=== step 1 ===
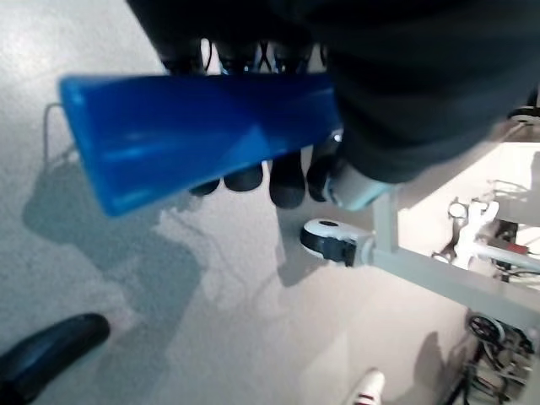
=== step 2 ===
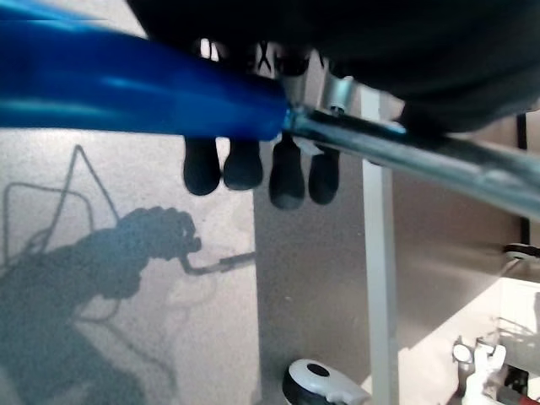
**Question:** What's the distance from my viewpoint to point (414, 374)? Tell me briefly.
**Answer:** The depth is 29.9 inches.

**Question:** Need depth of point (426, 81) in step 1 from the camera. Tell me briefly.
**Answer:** Close to 2.1 inches.

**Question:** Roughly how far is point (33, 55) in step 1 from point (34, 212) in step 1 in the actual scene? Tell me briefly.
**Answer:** Estimated: 7.3 inches.

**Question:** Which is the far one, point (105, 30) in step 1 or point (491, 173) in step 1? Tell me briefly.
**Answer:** The more distant is point (491, 173) in step 1.

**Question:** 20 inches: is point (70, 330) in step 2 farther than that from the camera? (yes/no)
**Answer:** No.

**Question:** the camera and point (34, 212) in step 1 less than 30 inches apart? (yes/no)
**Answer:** Yes.

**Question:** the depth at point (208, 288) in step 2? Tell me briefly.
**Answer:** Approximately 16.9 inches.

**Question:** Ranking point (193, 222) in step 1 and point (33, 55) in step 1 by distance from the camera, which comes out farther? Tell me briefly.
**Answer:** point (193, 222) in step 1

